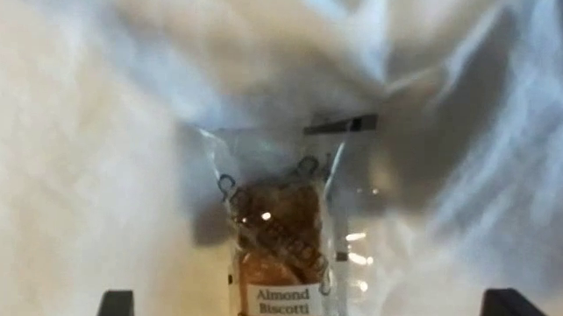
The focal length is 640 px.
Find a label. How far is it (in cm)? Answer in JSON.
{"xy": [293, 300], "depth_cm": 17.9}
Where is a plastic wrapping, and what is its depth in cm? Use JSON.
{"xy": [274, 163], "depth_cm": 18.2}
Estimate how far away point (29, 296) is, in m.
0.204
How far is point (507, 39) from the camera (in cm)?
15.6
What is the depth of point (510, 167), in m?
0.175
